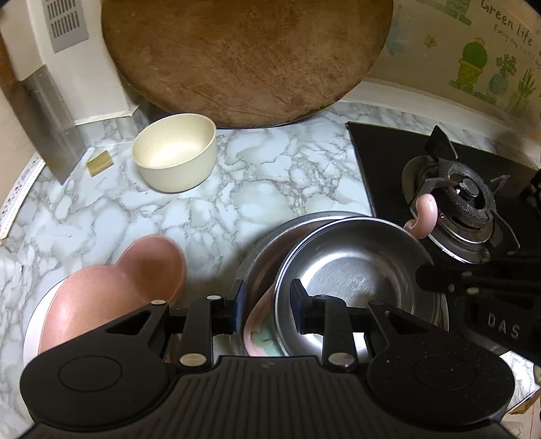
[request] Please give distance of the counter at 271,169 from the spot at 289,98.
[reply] 0.115m
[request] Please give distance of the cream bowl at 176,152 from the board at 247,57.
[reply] 0.167m
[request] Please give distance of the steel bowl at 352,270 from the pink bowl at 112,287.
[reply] 0.207m
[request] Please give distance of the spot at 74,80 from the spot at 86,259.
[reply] 0.287m
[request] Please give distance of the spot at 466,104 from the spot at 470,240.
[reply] 0.392m
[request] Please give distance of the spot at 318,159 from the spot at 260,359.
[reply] 0.325m
